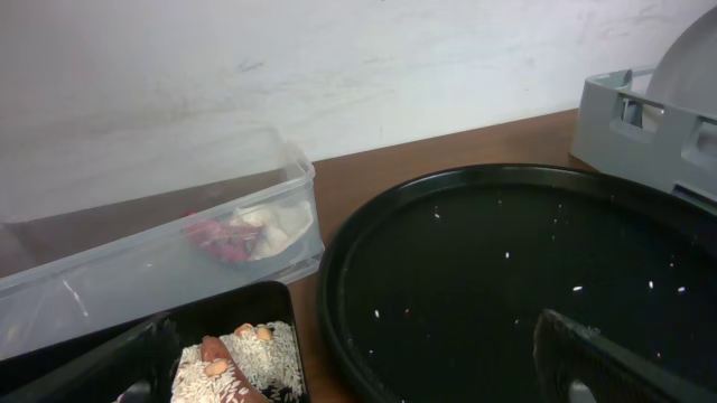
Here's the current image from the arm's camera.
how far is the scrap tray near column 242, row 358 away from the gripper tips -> Looks like 23.3 centimeters.
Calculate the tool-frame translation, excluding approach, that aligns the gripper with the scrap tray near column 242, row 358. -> It's 9.3 centimeters to the left and 16.7 centimeters down.
